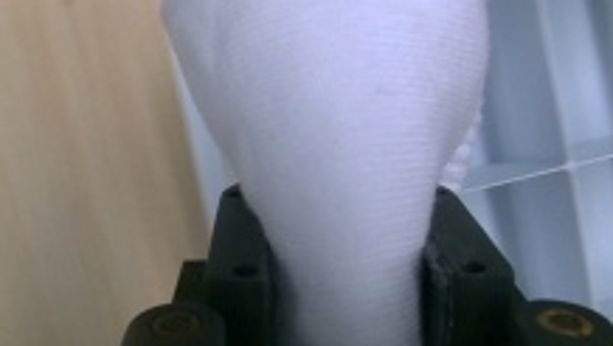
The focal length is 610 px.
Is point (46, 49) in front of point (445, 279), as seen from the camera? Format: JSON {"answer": false}
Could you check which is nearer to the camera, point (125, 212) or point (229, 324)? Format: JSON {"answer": "point (229, 324)"}
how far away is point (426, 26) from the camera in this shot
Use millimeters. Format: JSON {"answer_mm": 93}
